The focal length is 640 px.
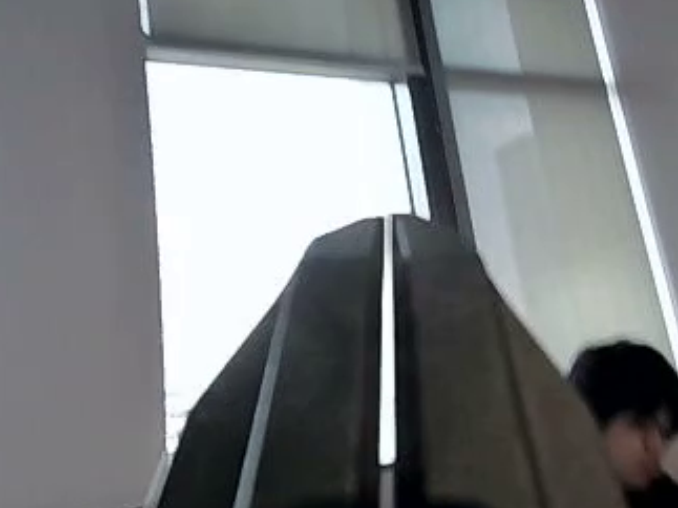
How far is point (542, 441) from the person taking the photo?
0.061m

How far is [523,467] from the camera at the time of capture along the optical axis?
0.194ft

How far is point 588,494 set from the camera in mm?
59

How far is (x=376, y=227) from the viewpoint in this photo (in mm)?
83

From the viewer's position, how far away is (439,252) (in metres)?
0.076

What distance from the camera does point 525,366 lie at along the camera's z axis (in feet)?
0.212

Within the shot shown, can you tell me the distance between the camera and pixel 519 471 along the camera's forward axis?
5.9 cm
